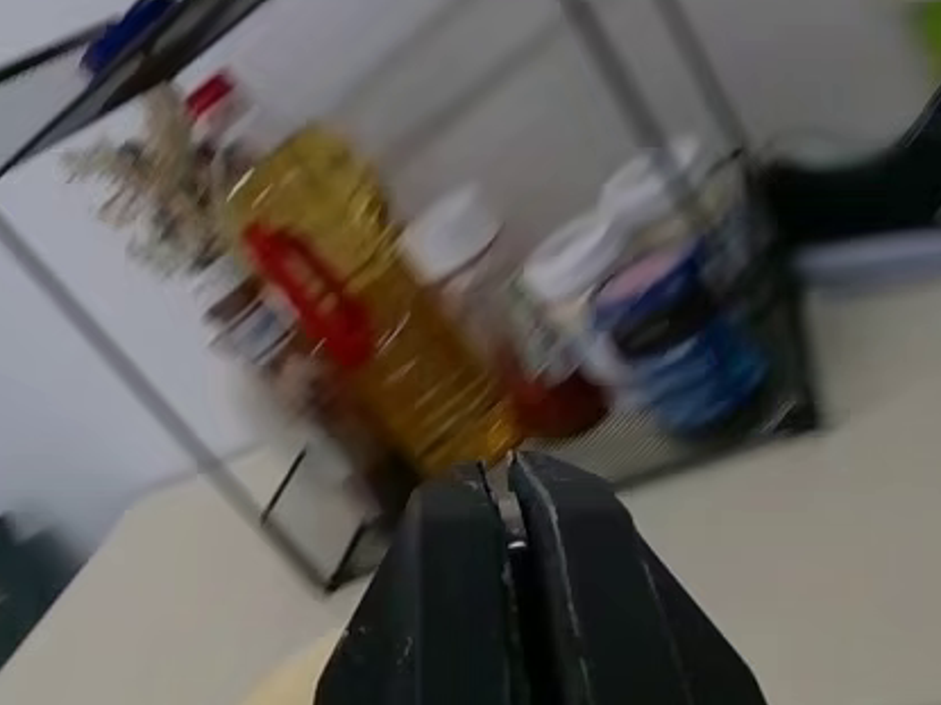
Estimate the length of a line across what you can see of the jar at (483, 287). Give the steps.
True span ≈ 15.0 cm
Edge pixels: (432, 207), (576, 433)
Span in the image = √((576 - 432)² + (433 - 207)²) = 268 px
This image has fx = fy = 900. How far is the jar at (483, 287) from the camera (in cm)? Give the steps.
Depth = focal length × true span / span in the image = 900 × 15.0 / 268 = 50.4 cm
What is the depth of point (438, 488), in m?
0.083
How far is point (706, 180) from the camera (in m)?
0.444
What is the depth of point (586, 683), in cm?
6.3
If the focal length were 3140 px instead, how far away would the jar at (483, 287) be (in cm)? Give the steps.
Depth = focal length × true span / span in the image = 3140 × 15.0 / 268 = 175.7 cm
